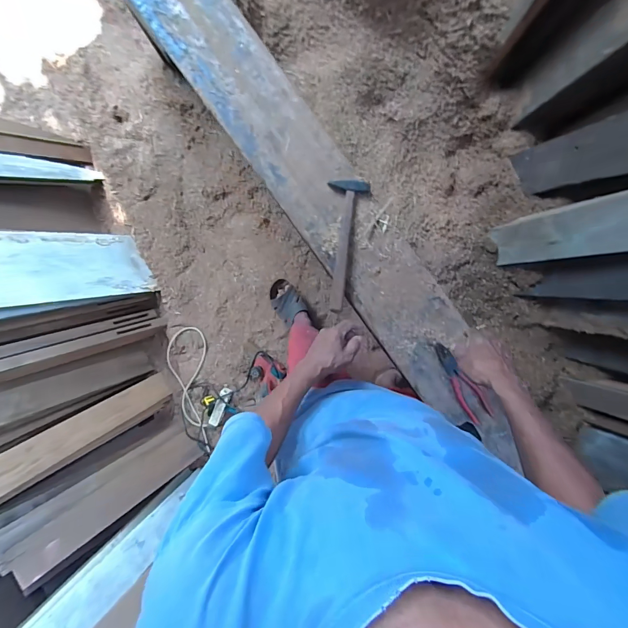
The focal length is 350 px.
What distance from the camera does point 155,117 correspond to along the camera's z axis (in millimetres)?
1417

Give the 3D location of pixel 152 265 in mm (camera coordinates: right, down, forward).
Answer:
(-666, -199, 1427)

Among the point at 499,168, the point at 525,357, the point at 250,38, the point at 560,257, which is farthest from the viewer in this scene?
the point at 525,357

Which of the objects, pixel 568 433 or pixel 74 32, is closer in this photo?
pixel 568 433

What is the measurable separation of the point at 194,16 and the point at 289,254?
77.1 cm

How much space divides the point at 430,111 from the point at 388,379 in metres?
0.90

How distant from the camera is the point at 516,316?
45.67 inches

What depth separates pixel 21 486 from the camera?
3.321ft

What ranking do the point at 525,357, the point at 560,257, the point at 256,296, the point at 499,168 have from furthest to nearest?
1. the point at 256,296
2. the point at 525,357
3. the point at 499,168
4. the point at 560,257

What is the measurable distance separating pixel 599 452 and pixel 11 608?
1.89 metres

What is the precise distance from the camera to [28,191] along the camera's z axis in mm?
1285

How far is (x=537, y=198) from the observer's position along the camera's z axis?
0.95 metres

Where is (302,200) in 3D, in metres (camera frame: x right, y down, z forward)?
(-0.026, -0.251, 0.763)

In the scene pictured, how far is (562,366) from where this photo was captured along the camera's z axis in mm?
1156

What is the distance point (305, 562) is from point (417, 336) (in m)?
0.59

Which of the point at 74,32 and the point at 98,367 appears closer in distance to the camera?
the point at 98,367

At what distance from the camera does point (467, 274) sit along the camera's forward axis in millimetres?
1155

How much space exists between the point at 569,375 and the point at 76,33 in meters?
2.37

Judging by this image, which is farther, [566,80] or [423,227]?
[423,227]

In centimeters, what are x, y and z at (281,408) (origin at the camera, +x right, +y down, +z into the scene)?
(-5.2, 15.1, 54.9)

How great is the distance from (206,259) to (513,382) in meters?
1.25

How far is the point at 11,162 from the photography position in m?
1.21

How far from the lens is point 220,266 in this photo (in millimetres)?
1468
